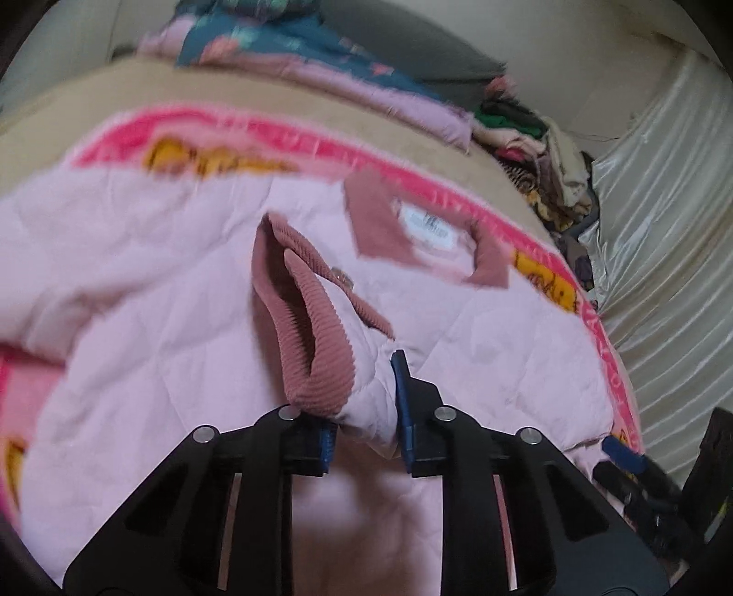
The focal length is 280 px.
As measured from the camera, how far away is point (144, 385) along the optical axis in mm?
104

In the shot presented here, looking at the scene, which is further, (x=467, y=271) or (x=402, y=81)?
(x=402, y=81)

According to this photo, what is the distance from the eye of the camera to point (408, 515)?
120 millimetres

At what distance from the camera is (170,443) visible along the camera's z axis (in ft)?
0.31

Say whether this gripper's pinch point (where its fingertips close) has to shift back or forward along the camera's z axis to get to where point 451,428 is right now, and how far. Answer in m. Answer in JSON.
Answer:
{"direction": "back", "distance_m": 0.060}

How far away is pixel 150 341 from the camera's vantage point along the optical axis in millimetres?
119

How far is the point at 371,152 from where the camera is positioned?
491mm

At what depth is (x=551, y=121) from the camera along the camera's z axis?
128.1 centimetres

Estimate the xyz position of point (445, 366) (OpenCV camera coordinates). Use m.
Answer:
(0.050, 0.048, 0.170)

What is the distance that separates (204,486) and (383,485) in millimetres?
113

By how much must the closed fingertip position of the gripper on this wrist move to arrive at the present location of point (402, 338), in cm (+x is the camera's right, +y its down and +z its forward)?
(2.3, -0.5, 4.4)

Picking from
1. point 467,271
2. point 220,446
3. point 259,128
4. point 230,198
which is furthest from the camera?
point 259,128

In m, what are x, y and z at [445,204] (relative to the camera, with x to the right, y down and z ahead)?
(0.141, -0.155, 0.474)

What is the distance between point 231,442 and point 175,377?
0.08 metres

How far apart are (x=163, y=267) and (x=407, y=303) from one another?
16.9 centimetres

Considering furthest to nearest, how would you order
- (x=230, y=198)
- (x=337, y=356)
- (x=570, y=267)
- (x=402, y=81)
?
(x=570, y=267)
(x=402, y=81)
(x=230, y=198)
(x=337, y=356)

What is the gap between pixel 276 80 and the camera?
0.73 meters

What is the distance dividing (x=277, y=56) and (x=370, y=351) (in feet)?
3.41

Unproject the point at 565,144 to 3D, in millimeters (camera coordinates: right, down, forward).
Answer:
(1248, -923, 1261)

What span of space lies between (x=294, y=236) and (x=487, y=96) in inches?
78.20

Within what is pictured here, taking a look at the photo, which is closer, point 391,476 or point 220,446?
point 220,446

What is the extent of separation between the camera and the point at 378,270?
0.707ft

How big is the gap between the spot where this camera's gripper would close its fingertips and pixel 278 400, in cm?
5.5

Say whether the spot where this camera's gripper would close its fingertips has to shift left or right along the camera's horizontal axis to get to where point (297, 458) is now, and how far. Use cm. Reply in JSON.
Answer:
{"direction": "left", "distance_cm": 1.8}

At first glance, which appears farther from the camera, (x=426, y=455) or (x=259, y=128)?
(x=259, y=128)

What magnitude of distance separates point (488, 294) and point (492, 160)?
1344 mm

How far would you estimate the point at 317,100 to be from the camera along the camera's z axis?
2.318ft
